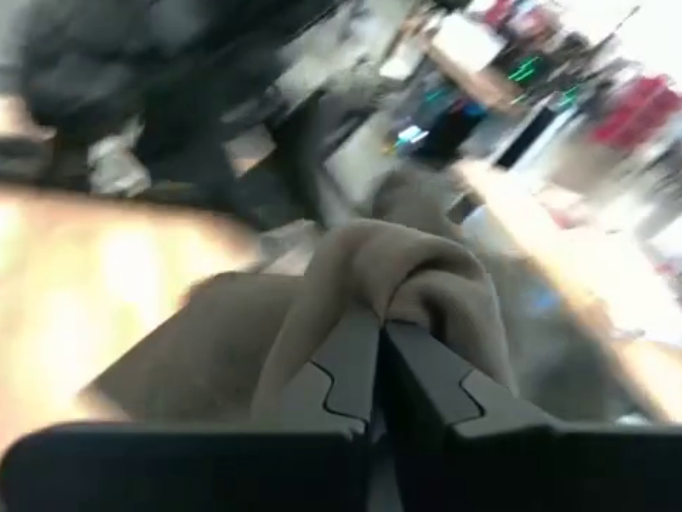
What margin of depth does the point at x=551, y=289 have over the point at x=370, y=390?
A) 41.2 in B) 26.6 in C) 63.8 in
A
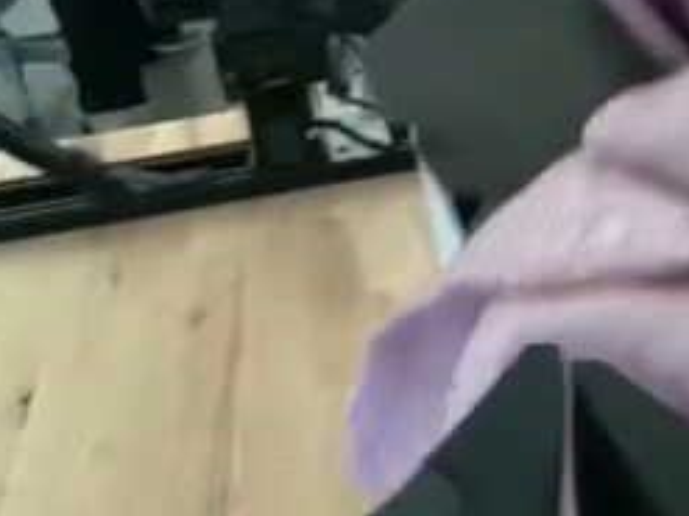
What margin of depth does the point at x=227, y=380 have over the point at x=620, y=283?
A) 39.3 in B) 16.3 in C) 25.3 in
B
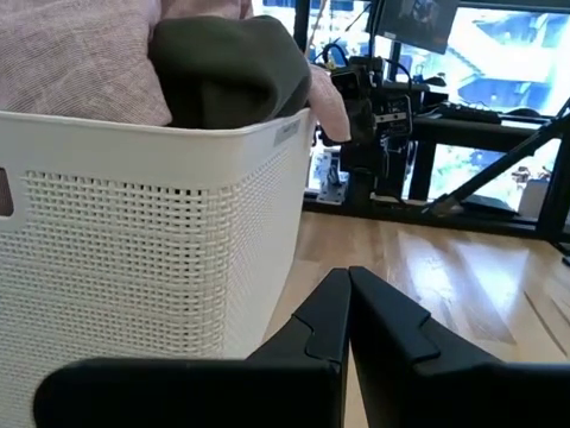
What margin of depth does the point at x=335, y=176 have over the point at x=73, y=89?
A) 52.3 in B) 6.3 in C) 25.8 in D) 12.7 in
C
